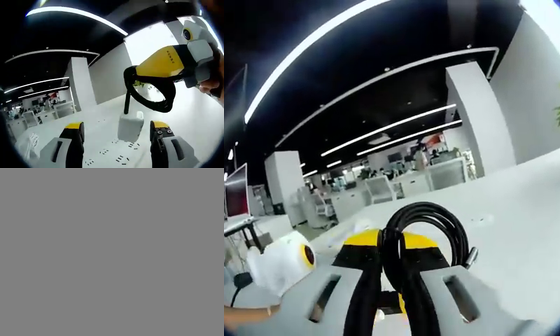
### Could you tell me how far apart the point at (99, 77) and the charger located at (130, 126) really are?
329 cm

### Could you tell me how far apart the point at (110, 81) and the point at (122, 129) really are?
284 cm

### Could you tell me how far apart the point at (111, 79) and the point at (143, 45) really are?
171 cm

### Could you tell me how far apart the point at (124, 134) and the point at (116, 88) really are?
265 cm

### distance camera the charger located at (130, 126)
10 cm

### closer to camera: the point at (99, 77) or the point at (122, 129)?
The point at (122, 129)

